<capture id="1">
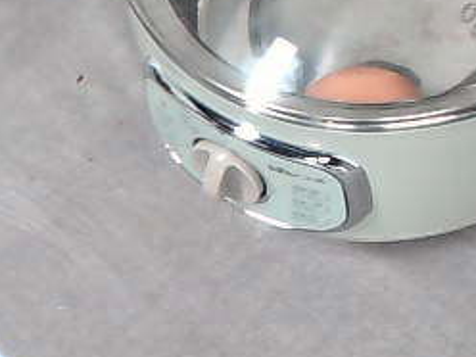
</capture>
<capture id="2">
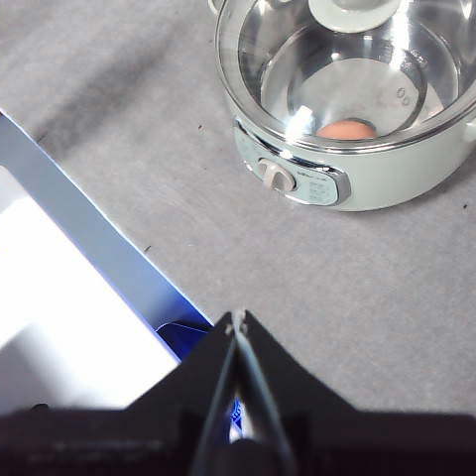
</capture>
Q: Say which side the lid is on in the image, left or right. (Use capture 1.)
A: right
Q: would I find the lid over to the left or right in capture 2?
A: right
